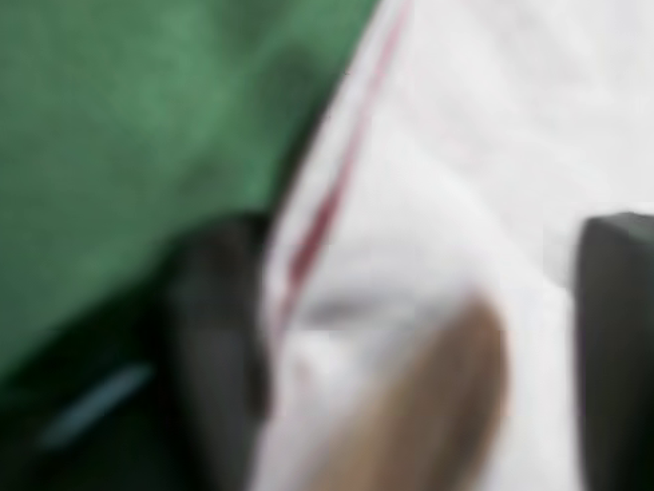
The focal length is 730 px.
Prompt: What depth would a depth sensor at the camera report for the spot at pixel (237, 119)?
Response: 0.108 meters

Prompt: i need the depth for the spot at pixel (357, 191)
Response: 0.115 meters

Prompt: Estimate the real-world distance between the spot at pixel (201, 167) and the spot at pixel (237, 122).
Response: 0.009 meters

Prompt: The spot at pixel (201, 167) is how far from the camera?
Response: 0.106 meters

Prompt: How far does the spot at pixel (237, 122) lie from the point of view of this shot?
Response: 0.108 meters

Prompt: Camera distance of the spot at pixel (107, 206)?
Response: 0.099 meters

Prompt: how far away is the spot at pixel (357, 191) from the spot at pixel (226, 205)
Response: 0.020 meters

